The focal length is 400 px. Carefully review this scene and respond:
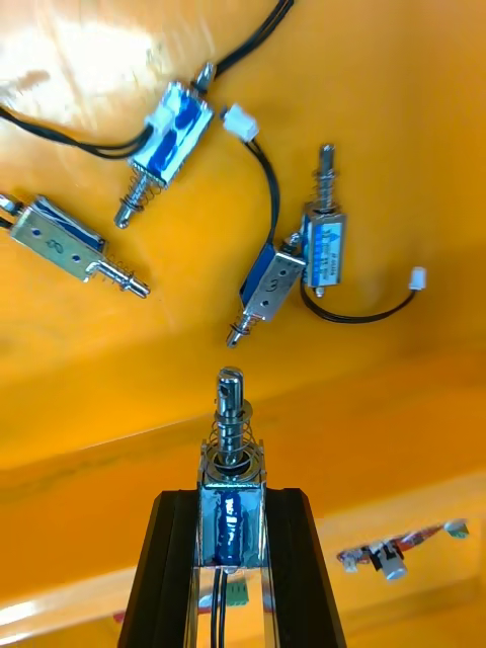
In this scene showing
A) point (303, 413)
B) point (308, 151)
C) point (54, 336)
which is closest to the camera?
point (308, 151)

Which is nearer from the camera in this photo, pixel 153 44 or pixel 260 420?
pixel 153 44

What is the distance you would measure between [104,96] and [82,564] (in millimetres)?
177

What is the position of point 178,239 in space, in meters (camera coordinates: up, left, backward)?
(0.029, 0.022, -0.157)

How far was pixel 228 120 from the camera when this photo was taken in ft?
0.421

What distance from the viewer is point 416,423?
17.3 centimetres

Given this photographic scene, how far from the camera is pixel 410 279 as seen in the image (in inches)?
7.02

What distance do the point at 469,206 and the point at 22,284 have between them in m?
0.185

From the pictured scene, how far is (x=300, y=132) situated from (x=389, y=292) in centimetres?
8.2

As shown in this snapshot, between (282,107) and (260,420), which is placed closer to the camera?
(282,107)

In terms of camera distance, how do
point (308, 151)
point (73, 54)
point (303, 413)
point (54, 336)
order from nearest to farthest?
point (73, 54), point (308, 151), point (54, 336), point (303, 413)

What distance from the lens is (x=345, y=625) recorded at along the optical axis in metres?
0.352

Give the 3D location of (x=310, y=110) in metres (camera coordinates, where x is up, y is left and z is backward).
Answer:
(0.071, -0.027, -0.138)

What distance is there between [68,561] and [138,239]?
136mm

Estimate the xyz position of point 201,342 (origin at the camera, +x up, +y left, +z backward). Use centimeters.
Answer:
(-1.3, 1.4, -18.3)

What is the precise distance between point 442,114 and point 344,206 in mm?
46

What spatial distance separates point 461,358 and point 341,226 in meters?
0.103

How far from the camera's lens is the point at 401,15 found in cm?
12.7

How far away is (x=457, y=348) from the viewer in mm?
199

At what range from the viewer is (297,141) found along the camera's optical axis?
143 millimetres

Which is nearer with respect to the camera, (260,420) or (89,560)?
(89,560)

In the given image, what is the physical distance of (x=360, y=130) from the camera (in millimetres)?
143

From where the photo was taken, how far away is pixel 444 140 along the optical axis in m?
0.148
